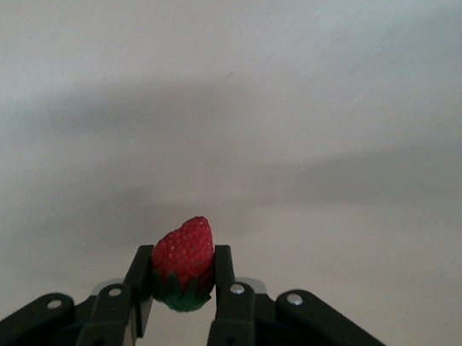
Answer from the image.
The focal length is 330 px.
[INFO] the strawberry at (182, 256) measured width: 2.5 centimeters
